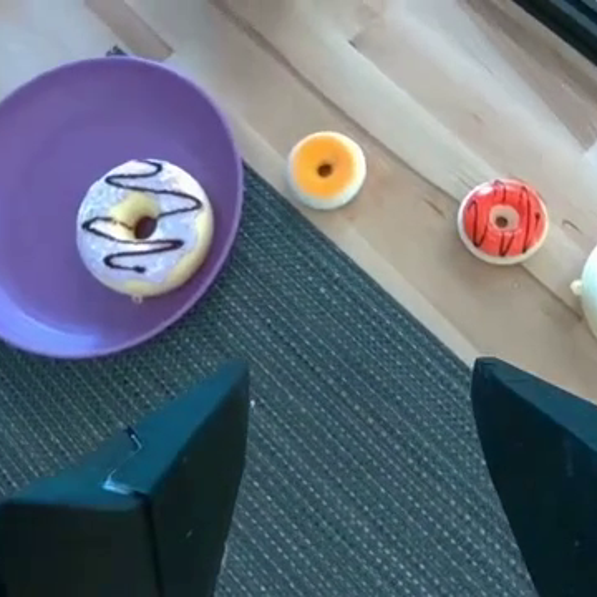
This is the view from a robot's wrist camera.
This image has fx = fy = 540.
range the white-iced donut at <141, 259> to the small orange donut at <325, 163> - 4.9 in.
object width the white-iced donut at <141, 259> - 3.2 in.
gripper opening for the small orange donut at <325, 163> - 1.9 in.
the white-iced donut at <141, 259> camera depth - 12.2 in.
